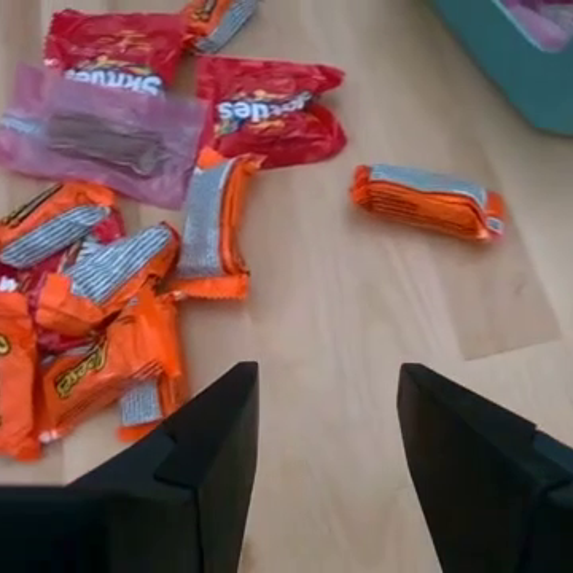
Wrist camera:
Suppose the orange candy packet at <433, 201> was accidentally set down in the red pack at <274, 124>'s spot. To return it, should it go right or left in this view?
right
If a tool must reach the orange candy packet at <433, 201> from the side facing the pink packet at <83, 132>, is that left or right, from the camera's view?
left
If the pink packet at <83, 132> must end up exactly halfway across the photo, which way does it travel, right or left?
right
